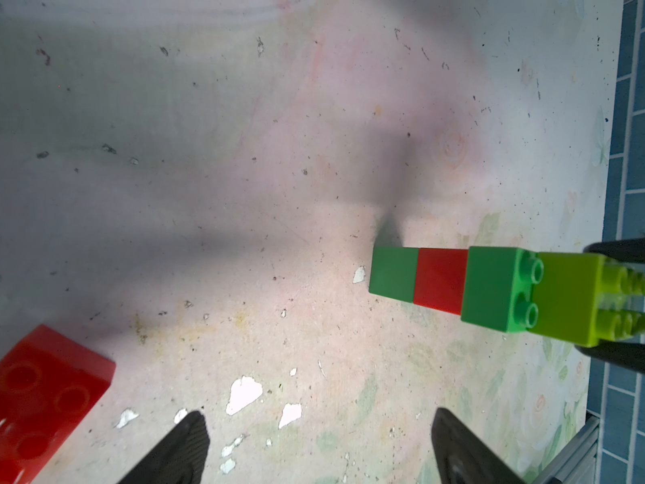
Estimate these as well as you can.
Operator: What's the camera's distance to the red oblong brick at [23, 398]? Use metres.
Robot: Around 0.087 m.
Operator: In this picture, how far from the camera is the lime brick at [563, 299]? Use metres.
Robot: Around 0.109 m.
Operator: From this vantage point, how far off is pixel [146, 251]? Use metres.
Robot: Around 0.120 m.
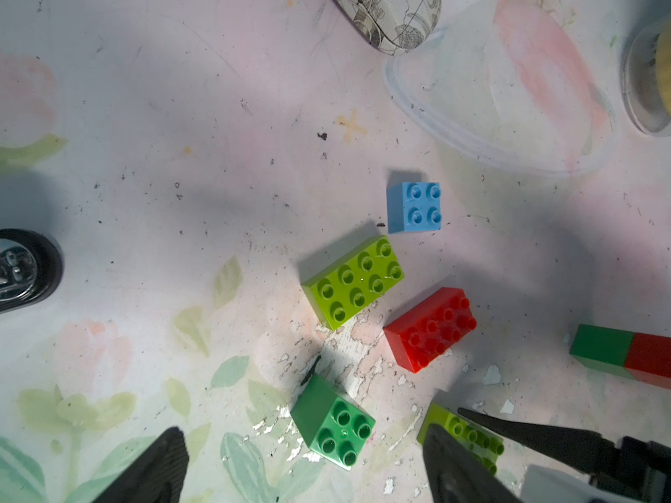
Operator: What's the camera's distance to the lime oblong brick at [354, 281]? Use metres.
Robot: Around 0.187 m.
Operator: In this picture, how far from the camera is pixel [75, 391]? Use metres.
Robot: Around 0.137 m.
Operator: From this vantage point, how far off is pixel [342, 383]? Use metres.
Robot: Around 0.203 m.
